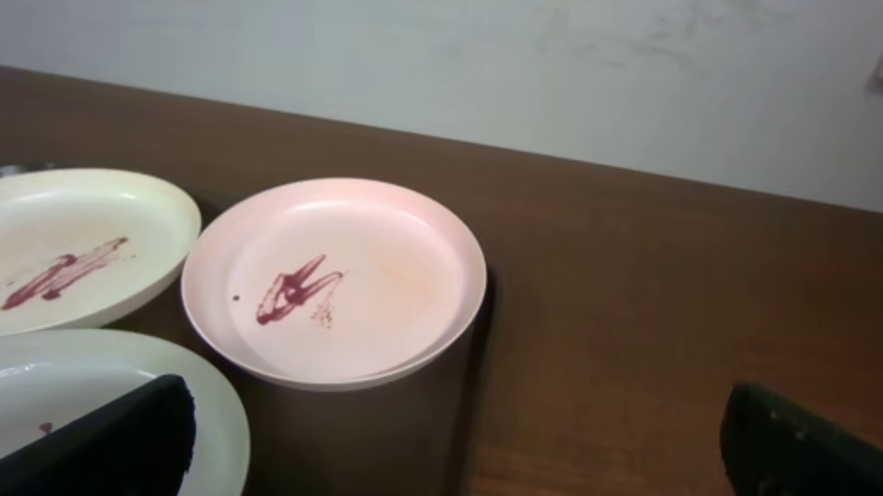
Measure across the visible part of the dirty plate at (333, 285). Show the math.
Actual span ≈ 18.4 cm
Opposite edges: (183, 284), (484, 284)
Apparent span = 484 - 183 = 301 px
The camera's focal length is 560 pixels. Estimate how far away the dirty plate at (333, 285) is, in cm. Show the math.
Distance from the camera = focal length · actual span / apparent span = 560 · 18.4 / 301 = 34.2 cm
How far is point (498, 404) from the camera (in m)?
0.312
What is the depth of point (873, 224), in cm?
58.4
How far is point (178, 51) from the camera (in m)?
0.626
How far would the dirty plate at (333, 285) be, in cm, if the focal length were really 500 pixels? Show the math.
Distance from the camera = focal length · actual span / apparent span = 500 · 18.4 / 301 = 30.6 cm
